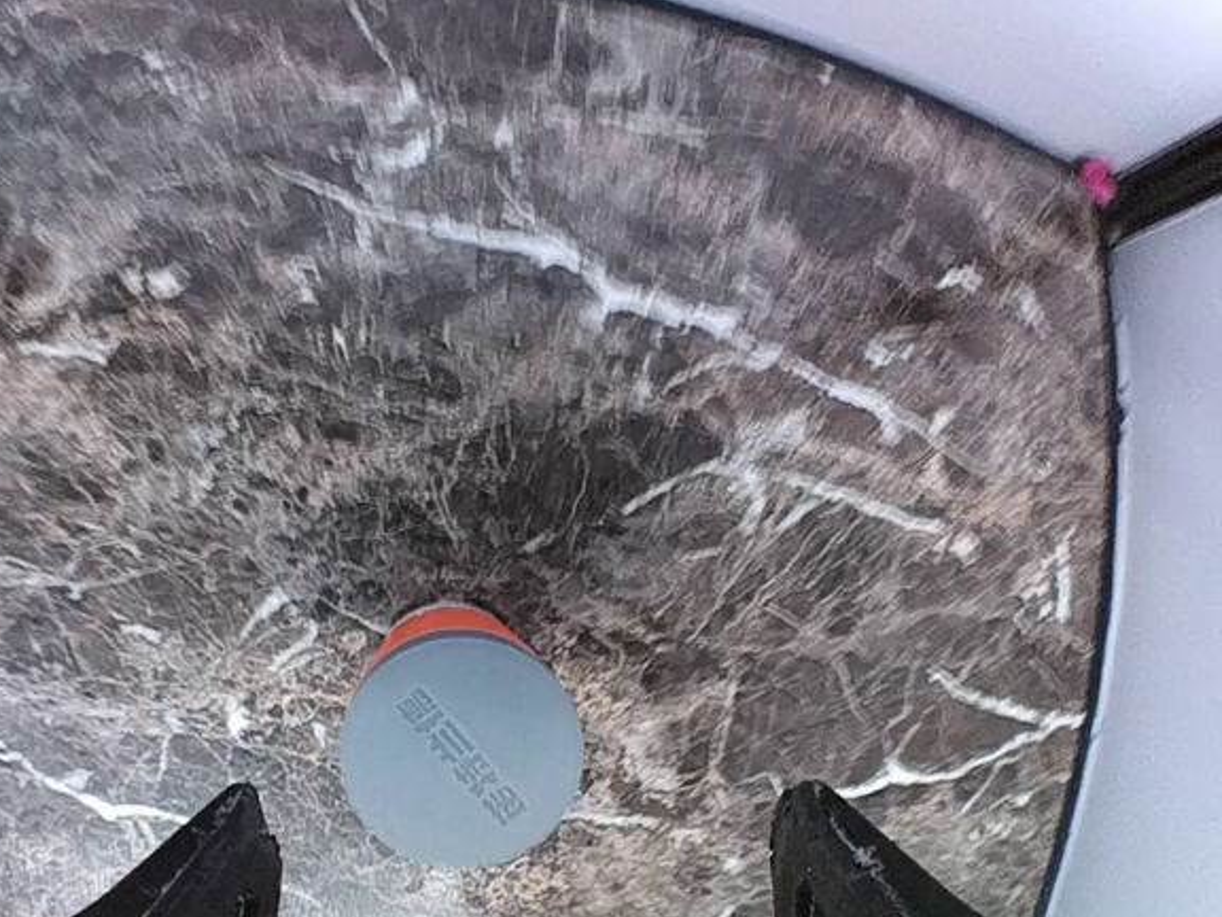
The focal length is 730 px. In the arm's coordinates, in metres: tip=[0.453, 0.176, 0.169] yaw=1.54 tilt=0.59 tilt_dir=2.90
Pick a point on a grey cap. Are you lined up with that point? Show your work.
Grey cap: pixel (461, 744)
Where the gripper would land: (493, 744)
Gap right in the image ≈ -0.007 m
Gap up in the image ≈ 0.001 m
Image right, in the arm's axes = (cos(yaw), sin(yaw)) = (cos(1.54), sin(1.54)) = (0.031, 1.000)
Image up, in the arm's axes = (-sin(yaw), cos(yaw)) = (-1.000, 0.031)
Move = gap right × image right + gap up × image up = -0.007 × (0.031, 1.000) + 0.001 × (-1.000, 0.031) = (-0.001, -0.007) m
Goal = tip + move = (0.453, 0.176) + (-0.001, -0.007) = (0.452, 0.169) m
Length of the move = √((-0.001)² + (-0.007)²) = 0.007 m
Lined up (within 0.02 m)? 0.007 < 0.02, so yes
